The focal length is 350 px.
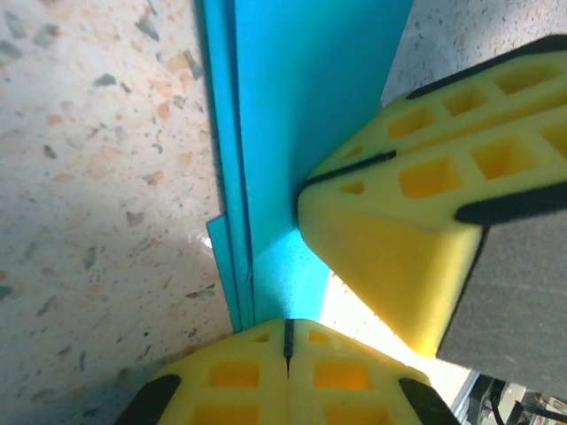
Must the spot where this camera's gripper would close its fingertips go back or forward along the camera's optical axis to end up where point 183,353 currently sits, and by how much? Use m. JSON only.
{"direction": "back", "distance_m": 0.020}

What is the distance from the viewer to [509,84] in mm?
76

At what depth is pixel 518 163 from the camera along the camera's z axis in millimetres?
58

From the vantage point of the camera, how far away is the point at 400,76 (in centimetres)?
10.1

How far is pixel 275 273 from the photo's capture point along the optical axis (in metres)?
0.084

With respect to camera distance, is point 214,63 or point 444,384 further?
point 444,384

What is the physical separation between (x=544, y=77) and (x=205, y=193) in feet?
0.242

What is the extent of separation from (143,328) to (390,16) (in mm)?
89

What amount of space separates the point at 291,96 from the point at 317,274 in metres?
0.049

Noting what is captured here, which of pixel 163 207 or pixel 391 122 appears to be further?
pixel 391 122

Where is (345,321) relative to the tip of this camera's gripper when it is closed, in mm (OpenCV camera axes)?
(20, 4, 26)

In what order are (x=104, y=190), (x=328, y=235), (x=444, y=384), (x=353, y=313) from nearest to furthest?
(x=104, y=190)
(x=328, y=235)
(x=353, y=313)
(x=444, y=384)

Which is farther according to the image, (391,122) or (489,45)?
(489,45)

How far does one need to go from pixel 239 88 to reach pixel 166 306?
0.044 metres

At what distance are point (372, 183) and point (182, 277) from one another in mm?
42

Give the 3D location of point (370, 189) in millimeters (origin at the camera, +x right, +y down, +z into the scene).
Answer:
(17, -4, 66)

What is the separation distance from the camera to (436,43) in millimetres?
111

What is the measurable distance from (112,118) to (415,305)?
0.196 feet

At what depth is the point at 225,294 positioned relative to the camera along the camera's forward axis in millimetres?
76

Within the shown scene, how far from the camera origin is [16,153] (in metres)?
0.045

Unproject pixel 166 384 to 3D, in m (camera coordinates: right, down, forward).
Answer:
(-0.021, 0.031, 0.061)

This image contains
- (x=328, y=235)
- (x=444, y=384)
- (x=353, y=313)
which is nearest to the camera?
(x=328, y=235)

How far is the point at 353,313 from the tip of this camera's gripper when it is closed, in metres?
0.037

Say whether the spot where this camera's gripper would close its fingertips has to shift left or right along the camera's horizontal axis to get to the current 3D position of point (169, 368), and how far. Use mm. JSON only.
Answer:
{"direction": "left", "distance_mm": 23}

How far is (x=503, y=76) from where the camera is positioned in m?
0.075

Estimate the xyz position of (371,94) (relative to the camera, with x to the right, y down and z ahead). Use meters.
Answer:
(0.022, -0.030, 0.087)

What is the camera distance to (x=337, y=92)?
0.079 meters
